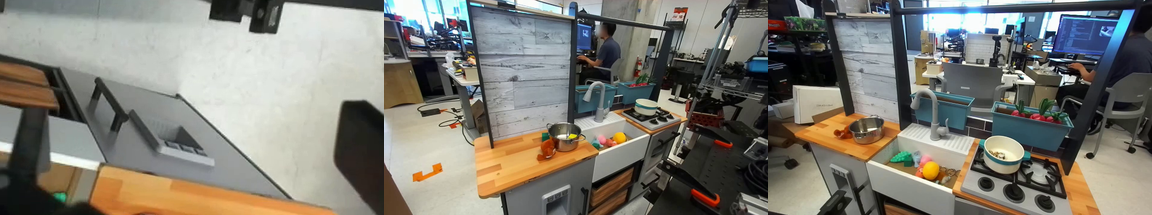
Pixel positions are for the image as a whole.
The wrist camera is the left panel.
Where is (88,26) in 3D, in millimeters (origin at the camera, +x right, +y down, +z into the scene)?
(-245, -193, 1233)

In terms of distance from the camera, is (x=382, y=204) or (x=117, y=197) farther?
(x=117, y=197)

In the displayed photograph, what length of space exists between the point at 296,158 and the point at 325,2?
1012 millimetres

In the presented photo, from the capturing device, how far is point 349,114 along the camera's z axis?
0.542ft

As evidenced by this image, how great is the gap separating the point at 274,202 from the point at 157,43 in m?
0.599

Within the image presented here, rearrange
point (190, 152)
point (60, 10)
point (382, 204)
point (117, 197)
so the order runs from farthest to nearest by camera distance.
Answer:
1. point (60, 10)
2. point (190, 152)
3. point (117, 197)
4. point (382, 204)

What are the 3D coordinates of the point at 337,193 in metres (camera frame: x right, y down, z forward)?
(0.411, 0.246, 1.644)

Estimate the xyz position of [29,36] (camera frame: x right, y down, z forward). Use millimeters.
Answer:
(-377, -165, 1194)

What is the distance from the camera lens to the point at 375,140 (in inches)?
5.94

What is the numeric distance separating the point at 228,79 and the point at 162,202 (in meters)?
0.697

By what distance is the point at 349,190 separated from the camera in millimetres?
1654

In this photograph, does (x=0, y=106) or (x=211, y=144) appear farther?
(x=211, y=144)

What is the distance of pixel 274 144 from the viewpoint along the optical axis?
4.977 feet

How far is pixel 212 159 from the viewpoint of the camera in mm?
931

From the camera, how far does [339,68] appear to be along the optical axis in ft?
4.939

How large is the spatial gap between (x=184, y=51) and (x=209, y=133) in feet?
0.940

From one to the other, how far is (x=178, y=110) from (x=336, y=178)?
61.2 cm

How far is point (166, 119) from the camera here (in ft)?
3.633

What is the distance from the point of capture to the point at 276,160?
1537 mm

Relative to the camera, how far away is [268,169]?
153.9cm

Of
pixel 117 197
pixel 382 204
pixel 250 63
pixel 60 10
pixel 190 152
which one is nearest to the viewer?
pixel 382 204

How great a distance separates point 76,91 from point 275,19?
660 millimetres

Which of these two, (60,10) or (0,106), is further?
(60,10)
